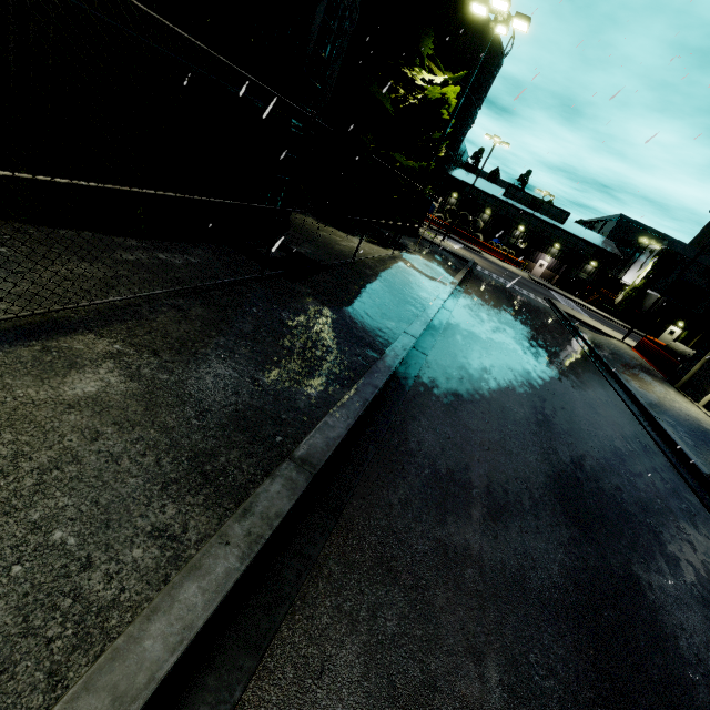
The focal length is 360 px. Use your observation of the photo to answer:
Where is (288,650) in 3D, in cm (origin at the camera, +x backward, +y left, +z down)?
(-241, 45, 201)

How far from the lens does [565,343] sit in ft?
56.1

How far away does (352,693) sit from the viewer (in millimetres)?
2355

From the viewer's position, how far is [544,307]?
85.3ft

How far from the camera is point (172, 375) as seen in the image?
403cm

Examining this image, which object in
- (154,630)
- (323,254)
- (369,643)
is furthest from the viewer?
(323,254)

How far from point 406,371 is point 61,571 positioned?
5399 millimetres

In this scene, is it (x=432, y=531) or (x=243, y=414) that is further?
(x=243, y=414)

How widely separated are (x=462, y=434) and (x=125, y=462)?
463 centimetres

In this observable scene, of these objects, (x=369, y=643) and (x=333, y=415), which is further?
(x=333, y=415)

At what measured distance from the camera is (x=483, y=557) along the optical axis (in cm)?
381

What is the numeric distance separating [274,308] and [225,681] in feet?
17.9

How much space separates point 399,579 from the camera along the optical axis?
3.19 metres

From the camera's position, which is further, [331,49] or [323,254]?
[323,254]

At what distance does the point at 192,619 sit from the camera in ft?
6.86

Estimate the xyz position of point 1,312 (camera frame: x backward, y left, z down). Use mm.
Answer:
(-3689, 3672, -444)

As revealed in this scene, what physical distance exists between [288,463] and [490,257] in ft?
172

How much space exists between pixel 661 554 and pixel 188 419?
22.7 feet

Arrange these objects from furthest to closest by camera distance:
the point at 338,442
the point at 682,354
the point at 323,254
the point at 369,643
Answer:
the point at 682,354
the point at 323,254
the point at 338,442
the point at 369,643

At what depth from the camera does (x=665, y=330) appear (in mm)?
47031

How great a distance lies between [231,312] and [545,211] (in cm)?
6572

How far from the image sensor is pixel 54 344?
3635 mm

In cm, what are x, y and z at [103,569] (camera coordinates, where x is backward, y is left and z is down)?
(-250, 177, 151)
